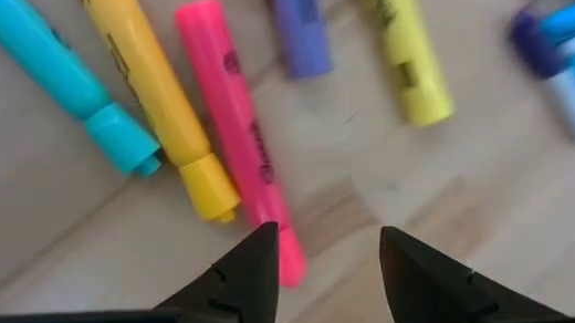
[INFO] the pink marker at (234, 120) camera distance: 5.5 in
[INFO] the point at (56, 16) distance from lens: 5.4 in
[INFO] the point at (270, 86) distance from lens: 6.1 in
